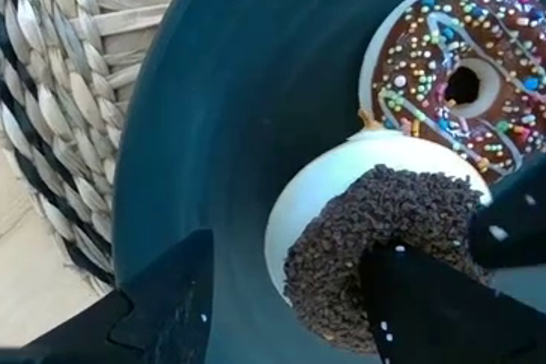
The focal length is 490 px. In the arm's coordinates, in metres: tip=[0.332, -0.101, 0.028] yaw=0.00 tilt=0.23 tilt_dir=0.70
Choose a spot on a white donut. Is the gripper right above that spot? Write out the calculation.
White donut: at (375, 242)
Where the gripper would land: (273, 249)
Offset right in the image ≈ 0.014 m
Offset up in the image ≈ 0.009 m
Image right, in the arm's axes = (cos(yaw), sin(yaw)) = (cos(0.00), sin(0.00)) = (1.000, 0.000)
Image up, in the arm's axes = (-sin(yaw), cos(yaw)) = (0.000, 1.000)
Move = offset right × image right + offset up × image up = 0.014 × (1.000, 0.000) + 0.009 × (0.000, 1.000) = (0.014, 0.009) m
New position = tip + move = (0.332, -0.101) + (0.014, 0.009) = (0.346, -0.092) m
Distance to move = √(0.014² + 0.009²) = 0.017 m
Lined up (within 0.02 m)? 0.017 < 0.02, so yes
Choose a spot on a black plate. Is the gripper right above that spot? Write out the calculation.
Black plate: at (239, 115)
Where the gripper would land: (273, 249)
Offset right in the image ≈ -0.005 m
Offset up in the image ≈ 0.029 m
Image right, in the arm's axes = (cos(yaw), sin(yaw)) = (cos(0.00), sin(0.00)) = (1.000, 0.000)
Image up, in the arm's axes = (-sin(yaw), cos(yaw)) = (0.000, 1.000)
Move = offset right × image right + offset up × image up = -0.005 × (1.000, 0.000) + 0.029 × (0.000, 1.000) = (-0.005, 0.029) m
New position = tip + move = (0.332, -0.101) + (-0.005, 0.029) = (0.327, -0.072) m
Distance to move = √((-0.005)² + 0.029²) = 0.029 m
Lined up (within 0.02 m)? 0.029 ≥ 0.02, so no
